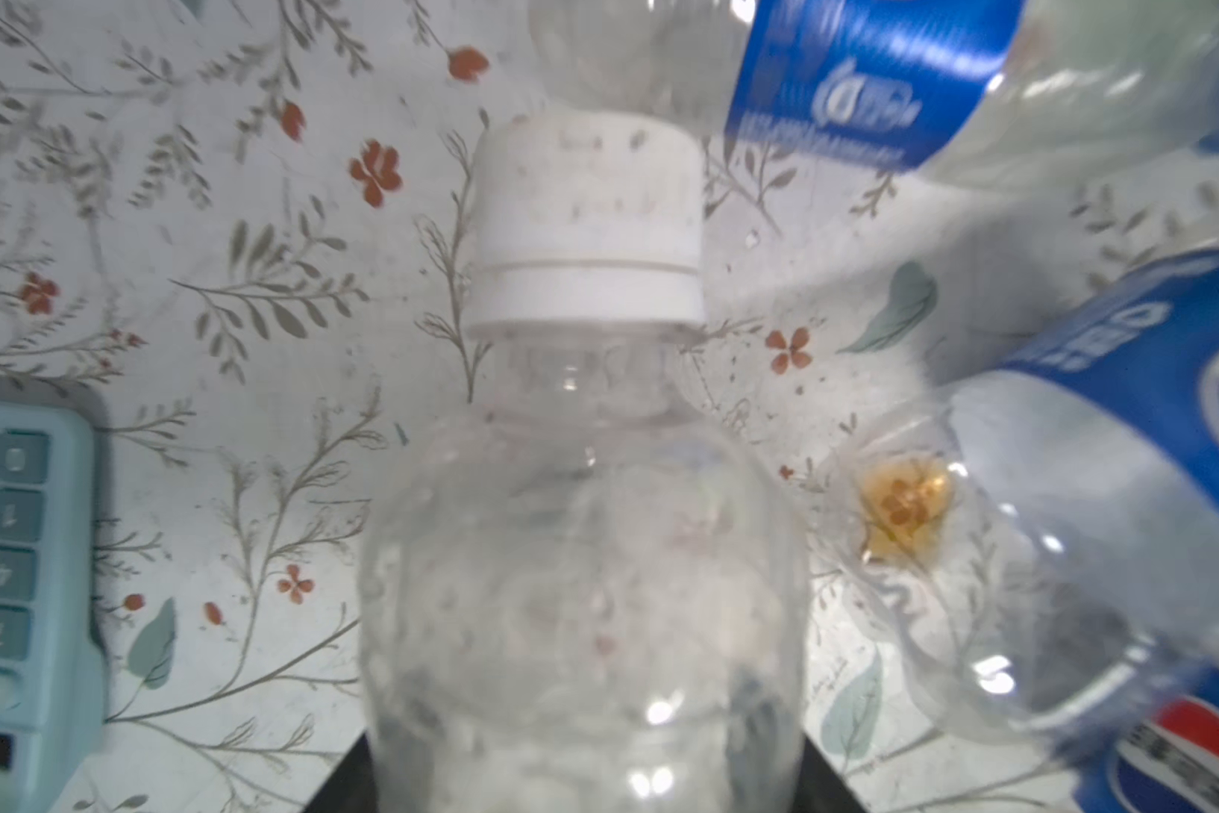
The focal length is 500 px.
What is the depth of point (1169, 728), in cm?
10.8
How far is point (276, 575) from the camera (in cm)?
16.5
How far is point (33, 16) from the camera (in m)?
0.162
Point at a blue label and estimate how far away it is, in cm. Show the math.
Position in the image: (879, 44)
Opposite edges: (753, 21), (1000, 74)
Span in the image = sqrt((1000 - 753)^2 + (74 - 21)^2) = 253 px
True span: about 4.1 cm
Depth = focal length * true span / span in the image = 500 * 4.1 / 253 = 8.1 cm
